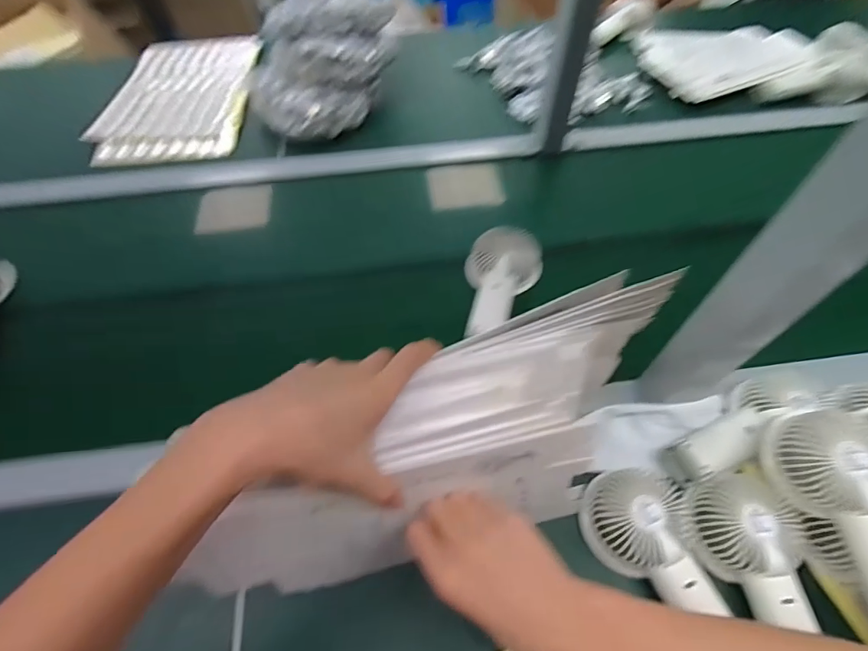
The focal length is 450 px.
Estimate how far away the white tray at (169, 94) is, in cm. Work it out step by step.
Edge pixels: (82, 133), (243, 121)
Actual size: about 28.4 cm
Size in pixels = sqrt((243 - 82)^2 + (133 - 121)^2) = 161 px
Depth = focal length * actual size / size in pixels = 450 * 28.4 / 161 = 79.4 cm
